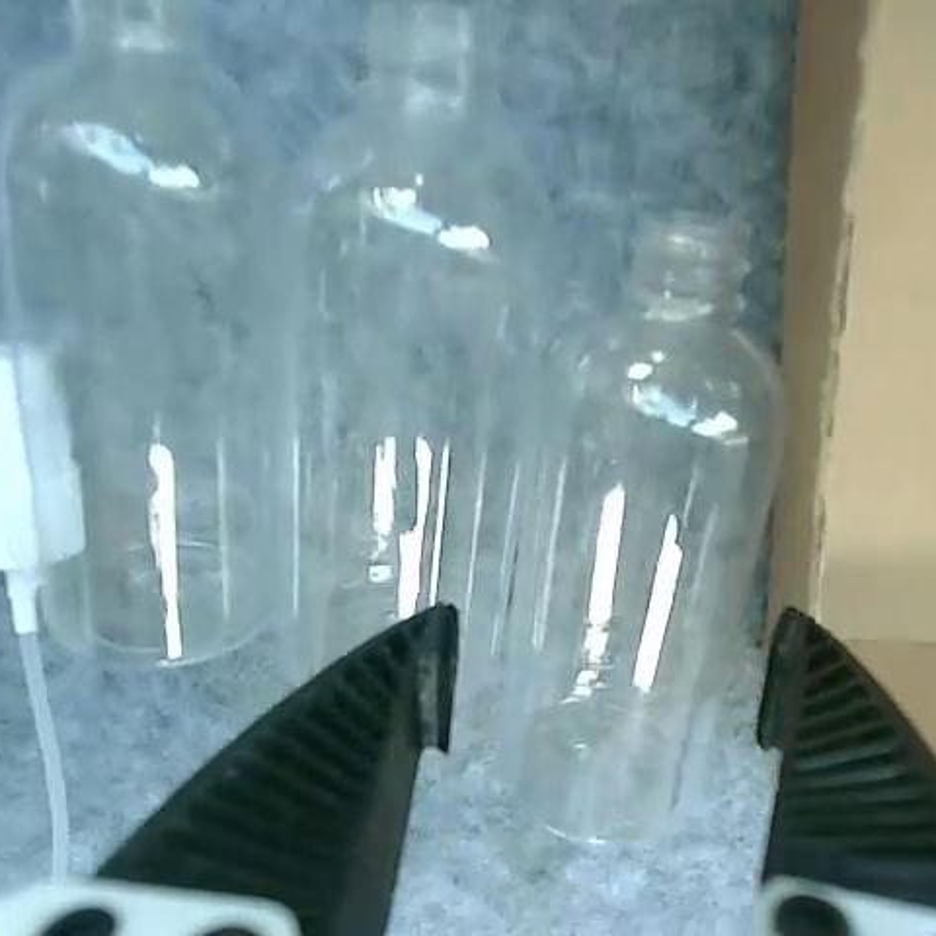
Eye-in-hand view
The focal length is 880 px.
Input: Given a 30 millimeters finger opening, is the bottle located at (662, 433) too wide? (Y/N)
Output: Y
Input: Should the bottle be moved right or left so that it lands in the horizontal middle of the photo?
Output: left
